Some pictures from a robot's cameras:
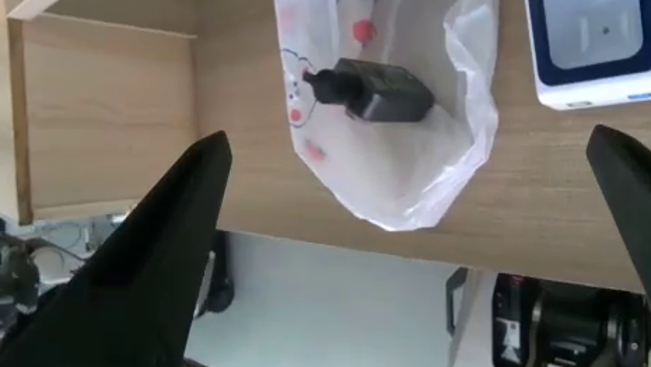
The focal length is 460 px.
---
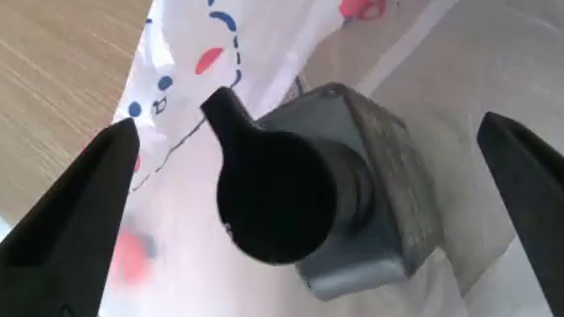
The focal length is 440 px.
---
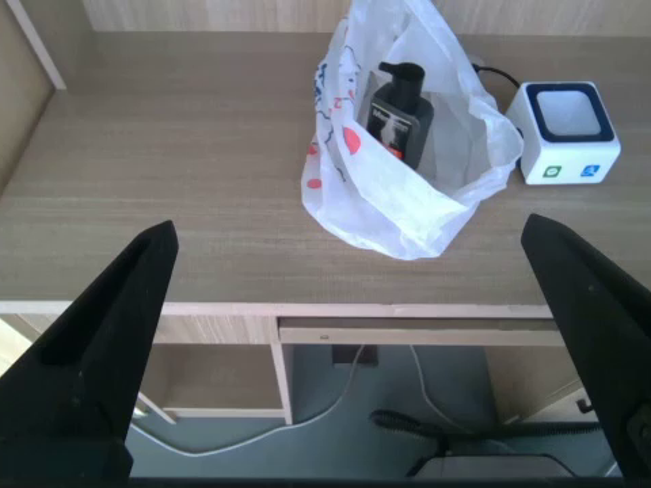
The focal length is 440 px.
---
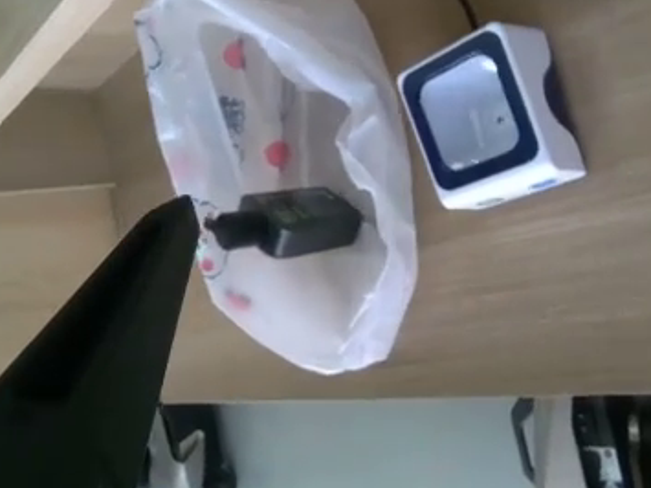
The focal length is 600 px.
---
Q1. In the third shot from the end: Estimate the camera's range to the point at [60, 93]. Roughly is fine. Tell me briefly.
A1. Roughly 0.31 m from the viewpoint.

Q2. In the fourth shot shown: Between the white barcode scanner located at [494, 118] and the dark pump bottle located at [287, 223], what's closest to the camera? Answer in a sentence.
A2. The white barcode scanner is in front.

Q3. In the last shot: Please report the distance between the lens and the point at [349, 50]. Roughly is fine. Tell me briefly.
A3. Somewhere near 0.51 m.

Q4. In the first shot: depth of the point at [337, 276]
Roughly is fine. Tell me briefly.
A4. Looks like 1.66 m.

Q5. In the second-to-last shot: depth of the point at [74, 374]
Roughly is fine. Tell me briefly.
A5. 0.08 m.

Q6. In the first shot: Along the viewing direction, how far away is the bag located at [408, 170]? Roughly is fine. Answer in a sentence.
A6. I'd say 0.46 m.

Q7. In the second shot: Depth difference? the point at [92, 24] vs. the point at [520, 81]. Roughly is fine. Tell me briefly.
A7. Just about 0.12 m.

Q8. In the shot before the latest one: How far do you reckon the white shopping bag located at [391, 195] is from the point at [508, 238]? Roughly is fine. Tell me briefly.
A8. Approximately 0.16 m.

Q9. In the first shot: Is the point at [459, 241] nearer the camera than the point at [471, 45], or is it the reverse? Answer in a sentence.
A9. The point at [471, 45] is closer to the camera.

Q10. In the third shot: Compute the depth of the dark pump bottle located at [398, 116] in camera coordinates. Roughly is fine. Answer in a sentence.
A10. I'd estimate 0.45 m.

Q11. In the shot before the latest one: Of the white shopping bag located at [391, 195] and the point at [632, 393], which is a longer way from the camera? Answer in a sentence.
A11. The white shopping bag located at [391, 195] sits farther back.

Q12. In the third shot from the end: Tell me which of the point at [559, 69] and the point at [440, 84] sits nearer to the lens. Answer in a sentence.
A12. The point at [559, 69] is closer to the camera.

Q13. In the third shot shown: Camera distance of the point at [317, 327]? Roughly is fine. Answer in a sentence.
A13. Its depth is about 0.51 m.

